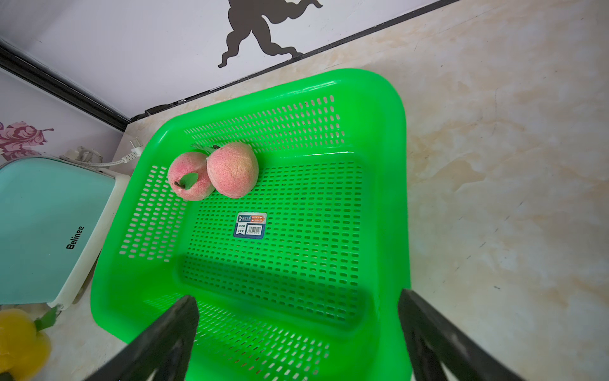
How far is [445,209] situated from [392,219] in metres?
0.107

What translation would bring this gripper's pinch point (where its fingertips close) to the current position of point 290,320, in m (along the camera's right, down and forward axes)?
(-0.009, 0.094, 0.148)

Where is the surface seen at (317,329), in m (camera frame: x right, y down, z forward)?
(0.022, 0.144, 0.227)

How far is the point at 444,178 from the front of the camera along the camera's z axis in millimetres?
224

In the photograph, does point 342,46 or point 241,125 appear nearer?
point 241,125

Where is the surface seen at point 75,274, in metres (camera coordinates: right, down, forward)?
(-0.454, 0.172, 0.436)

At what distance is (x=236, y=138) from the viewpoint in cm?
31.4

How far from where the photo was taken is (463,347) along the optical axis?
63 mm

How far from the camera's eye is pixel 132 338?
0.212m

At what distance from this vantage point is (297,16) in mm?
379

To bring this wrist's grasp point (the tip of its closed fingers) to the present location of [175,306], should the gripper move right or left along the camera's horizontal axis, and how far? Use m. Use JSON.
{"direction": "left", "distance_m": 0.048}

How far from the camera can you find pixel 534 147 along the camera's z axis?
19.9 cm

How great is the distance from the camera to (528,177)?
19.4cm

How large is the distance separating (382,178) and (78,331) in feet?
2.035

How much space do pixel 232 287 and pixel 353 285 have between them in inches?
6.52

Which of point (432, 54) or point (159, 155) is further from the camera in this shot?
point (159, 155)

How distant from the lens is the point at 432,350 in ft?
0.254

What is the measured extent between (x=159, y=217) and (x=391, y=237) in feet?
1.140

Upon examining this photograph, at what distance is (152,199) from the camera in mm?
336

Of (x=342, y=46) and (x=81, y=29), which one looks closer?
(x=342, y=46)

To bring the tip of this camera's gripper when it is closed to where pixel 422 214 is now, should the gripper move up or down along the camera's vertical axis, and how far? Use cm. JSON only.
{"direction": "up", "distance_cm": 2.1}

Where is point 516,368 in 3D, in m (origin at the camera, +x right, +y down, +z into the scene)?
(0.164, 0.128, 0.159)

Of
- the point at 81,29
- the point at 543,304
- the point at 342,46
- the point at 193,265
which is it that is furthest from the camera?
the point at 81,29

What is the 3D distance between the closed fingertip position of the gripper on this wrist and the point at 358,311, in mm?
153

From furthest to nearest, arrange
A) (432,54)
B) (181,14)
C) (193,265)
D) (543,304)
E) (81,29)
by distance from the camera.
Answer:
(81,29) > (181,14) > (193,265) > (432,54) > (543,304)

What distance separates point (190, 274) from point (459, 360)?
0.354m

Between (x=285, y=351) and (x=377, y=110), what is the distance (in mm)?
226
